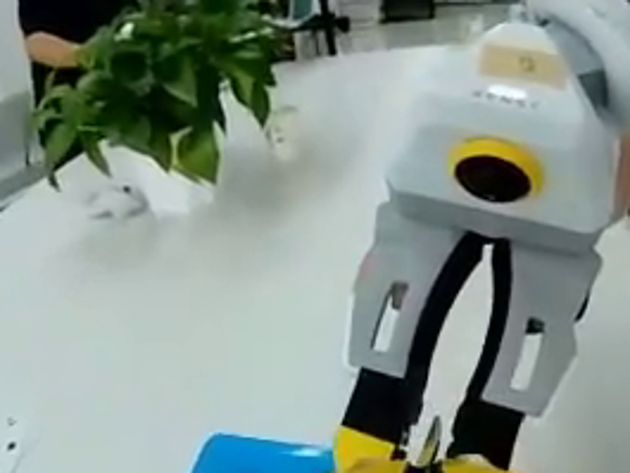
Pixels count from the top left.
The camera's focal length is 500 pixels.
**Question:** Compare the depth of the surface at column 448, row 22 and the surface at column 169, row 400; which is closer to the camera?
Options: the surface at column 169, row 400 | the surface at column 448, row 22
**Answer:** the surface at column 169, row 400

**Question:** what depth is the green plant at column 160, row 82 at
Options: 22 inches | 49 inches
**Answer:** 22 inches

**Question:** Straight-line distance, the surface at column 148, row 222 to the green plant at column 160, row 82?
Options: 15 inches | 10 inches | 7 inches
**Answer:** 10 inches

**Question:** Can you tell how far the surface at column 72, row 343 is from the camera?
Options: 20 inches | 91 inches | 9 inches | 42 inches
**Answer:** 20 inches

